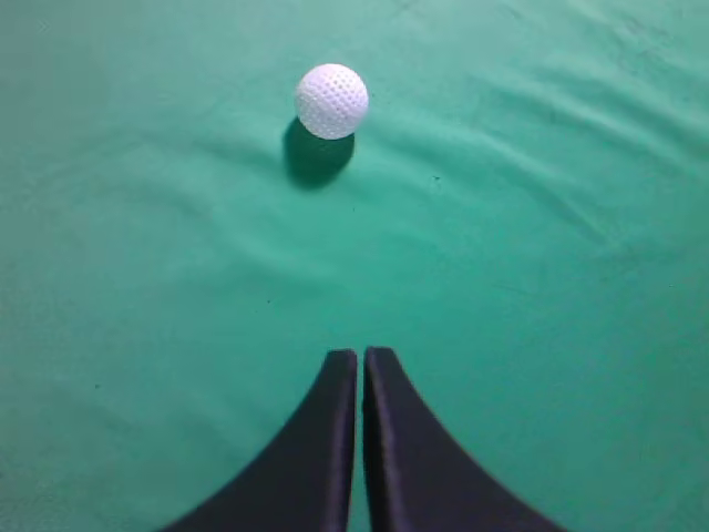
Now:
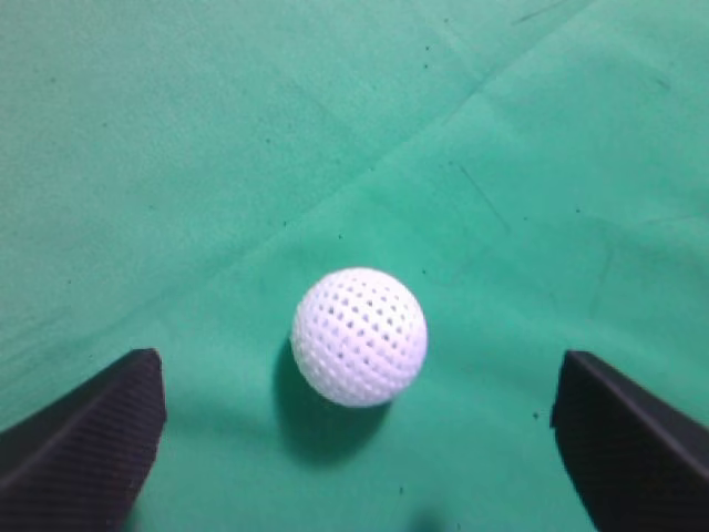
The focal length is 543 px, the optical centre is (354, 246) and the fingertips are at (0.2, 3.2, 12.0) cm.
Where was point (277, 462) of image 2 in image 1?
[281, 184]
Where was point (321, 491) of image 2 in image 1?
[305, 203]
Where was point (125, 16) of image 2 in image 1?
out of view
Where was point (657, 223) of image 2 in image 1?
[512, 82]
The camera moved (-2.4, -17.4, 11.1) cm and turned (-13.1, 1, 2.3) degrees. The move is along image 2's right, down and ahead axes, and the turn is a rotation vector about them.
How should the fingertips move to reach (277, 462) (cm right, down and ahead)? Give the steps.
In image 1: (281, 184)
Lens distortion: small
Corrected for the turn = (281, 184) rotated by (13.1, -1, -2.3) degrees = (262, 56)
Disparity in y = 56 − 462 = -406 px
Pixels from centre = 56 − 246 = -190 px
Depth = (focal length × move down − pixels from centre × move ahead) ÷ disparity = (543 × (-17.4) − (-190) × 11.1) ÷ (-406) = (-9448.2 − (-2109)) ÷ (-406) = -7339.2 ÷ (-406) = 18.1 cm
Right of the camera = (x − centre x) × depth ÷ focal length = (277 − 354) × 18.1 ÷ 543 = -2.6 cm
Down from the camera = (y − centre y) × depth ÷ focal length = (462 − 246) × 18.1 ÷ 543 = 7.2 cm
From the fingertips = (right, down, depth) − fingertips = (-2.6, 7.2, 18.1) − (0.2, 3.2, 12.0) = (-2.8, 4.0, 6.1) cm
If I closed now, would that point be between the fingertips? no
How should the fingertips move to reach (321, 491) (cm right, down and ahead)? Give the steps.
In image 1: (305, 203)
Lens distortion: small
Corrected for the turn = (305, 203) rotated by (13.1, -1, -2.3) degrees = (289, 76)
Disparity in y = 76 − 491 = -415 px
Pixels from centre = 76 − 246 = -170 px
Depth = (focal length × move down − pixels from centre × move ahead) ÷ disparity = (543 × (-17.4) − (-170) × 11.1) ÷ (-415) = (-9448.2 − (-1887)) ÷ (-415) = -7561.2 ÷ (-415) = 18.2 cm
Right of the camera = (x − centre x) × depth ÷ focal length = (321 − 354) × 18.2 ÷ 543 = -1.1 cm
Down from the camera = (y − centre y) × depth ÷ focal length = (491 − 246) × 18.2 ÷ 543 = 8.2 cm
From the fingertips = (right, down, depth) − fingertips = (-1.1, 8.2, 18.2) − (0.2, 3.2, 12.0) = (-1.3, 5.0, 6.2) cm
If I closed now, would that point be between the fingertips? no
